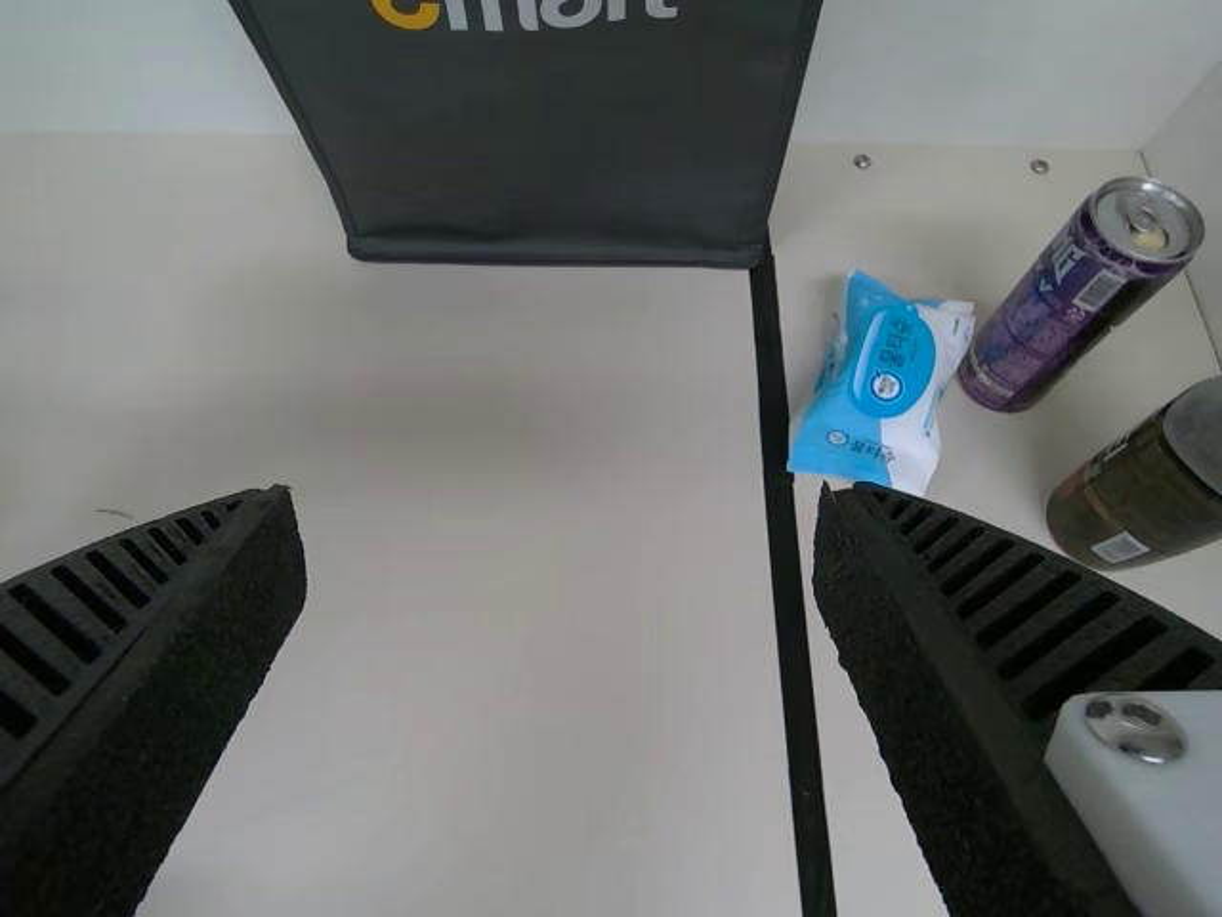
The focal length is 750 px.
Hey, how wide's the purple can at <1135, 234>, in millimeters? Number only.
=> 55
